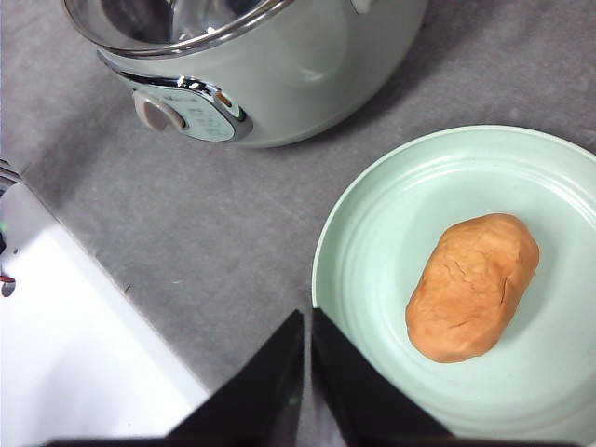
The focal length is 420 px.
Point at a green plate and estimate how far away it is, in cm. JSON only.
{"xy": [531, 388], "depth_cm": 24.2}
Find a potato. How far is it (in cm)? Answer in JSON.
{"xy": [480, 265], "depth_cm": 22.2}
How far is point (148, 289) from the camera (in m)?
0.36
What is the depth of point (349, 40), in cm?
25.5
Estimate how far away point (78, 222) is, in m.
0.42
